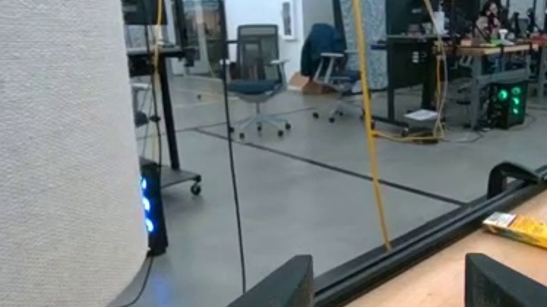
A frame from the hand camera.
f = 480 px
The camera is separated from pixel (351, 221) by 2642 millimeters.
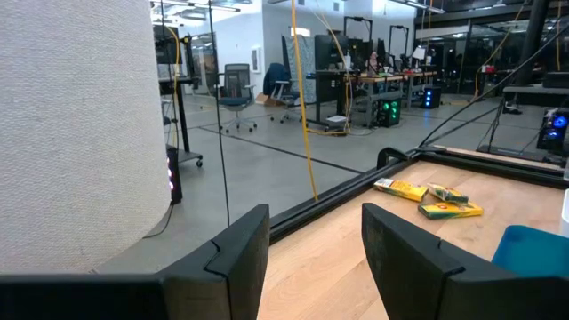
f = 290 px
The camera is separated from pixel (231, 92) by 4619 millimeters.
